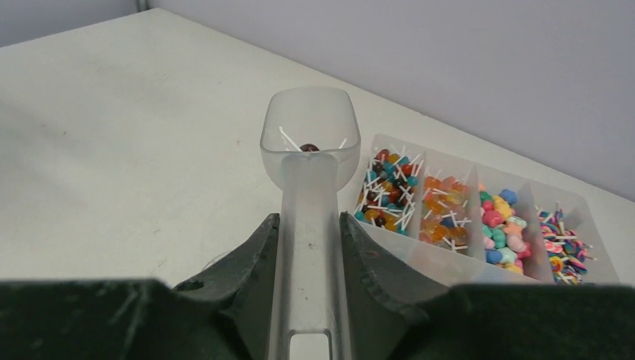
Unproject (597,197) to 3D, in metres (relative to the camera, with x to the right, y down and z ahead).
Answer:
(0.444, 0.028, 0.532)

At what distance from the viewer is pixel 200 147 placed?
1.571ft

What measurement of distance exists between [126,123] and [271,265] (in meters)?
0.489

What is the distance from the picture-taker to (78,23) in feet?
2.335

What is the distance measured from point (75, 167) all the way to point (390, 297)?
0.479 metres

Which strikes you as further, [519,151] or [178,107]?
[519,151]

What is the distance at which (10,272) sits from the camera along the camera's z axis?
1.029 feet

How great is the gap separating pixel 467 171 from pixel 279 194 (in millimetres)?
258

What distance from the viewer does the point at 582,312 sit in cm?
3.2

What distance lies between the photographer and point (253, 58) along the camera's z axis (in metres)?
0.696

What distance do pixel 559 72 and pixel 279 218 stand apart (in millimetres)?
531

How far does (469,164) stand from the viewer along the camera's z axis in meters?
0.459

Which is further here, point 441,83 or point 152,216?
point 441,83

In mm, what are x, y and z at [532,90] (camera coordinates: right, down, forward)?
(329, -136, 515)

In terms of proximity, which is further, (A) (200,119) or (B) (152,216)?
(A) (200,119)

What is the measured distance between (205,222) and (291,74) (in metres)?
0.392

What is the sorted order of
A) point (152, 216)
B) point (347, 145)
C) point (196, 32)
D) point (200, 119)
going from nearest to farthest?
1. point (347, 145)
2. point (152, 216)
3. point (200, 119)
4. point (196, 32)

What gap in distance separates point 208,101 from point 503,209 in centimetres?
47.3

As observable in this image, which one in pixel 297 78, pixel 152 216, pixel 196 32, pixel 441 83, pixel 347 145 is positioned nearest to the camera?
pixel 347 145

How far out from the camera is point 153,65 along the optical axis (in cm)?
62.3

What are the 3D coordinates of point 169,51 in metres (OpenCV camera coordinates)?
(-0.298, -0.259, 0.672)

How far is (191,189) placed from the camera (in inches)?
16.63

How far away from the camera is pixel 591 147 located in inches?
20.45
